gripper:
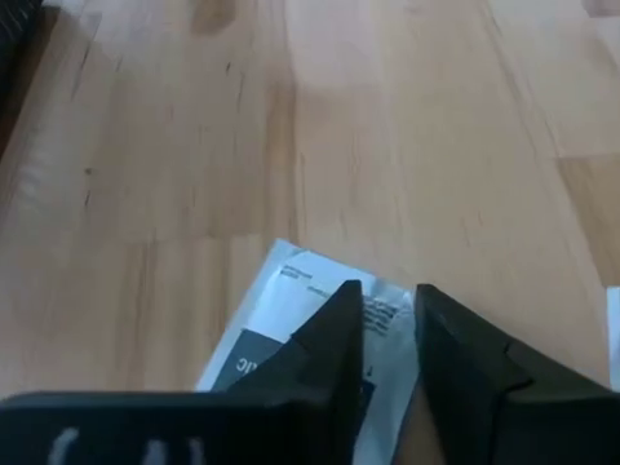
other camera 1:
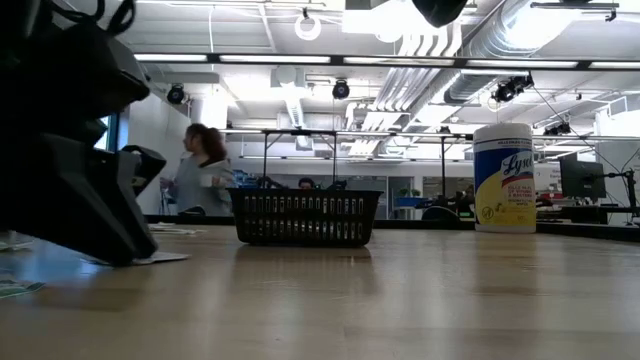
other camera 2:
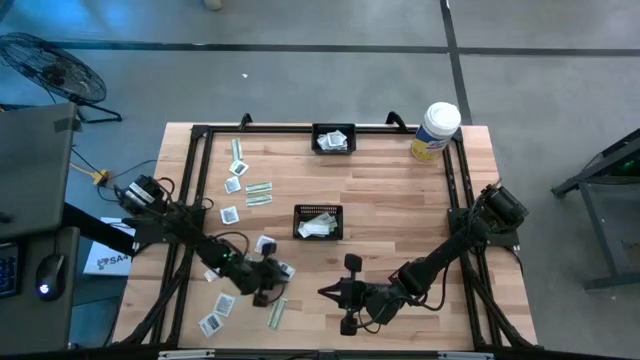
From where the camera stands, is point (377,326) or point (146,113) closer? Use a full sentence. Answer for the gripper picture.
Comparing point (377,326) with point (146,113), the nearer to the camera is point (377,326).

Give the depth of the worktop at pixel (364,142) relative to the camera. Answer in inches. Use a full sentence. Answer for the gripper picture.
The distance from the camera to the worktop at pixel (364,142) is 5.3 inches.

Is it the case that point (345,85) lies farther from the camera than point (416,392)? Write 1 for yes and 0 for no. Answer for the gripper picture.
1

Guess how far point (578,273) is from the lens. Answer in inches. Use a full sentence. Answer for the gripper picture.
The depth of point (578,273) is 4.0 inches.

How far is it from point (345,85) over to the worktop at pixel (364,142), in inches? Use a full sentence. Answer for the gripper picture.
distance from point (345,85) to the worktop at pixel (364,142) is roughly 1.0 inches

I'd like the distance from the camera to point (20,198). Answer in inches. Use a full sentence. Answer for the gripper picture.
The camera sees point (20,198) at a depth of 5.6 inches.

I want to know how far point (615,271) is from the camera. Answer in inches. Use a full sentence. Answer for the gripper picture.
Point (615,271) lies at roughly 4.0 inches from the camera.

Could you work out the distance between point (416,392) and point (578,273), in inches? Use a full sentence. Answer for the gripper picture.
The distance separating point (416,392) and point (578,273) is roughly 2.1 inches.

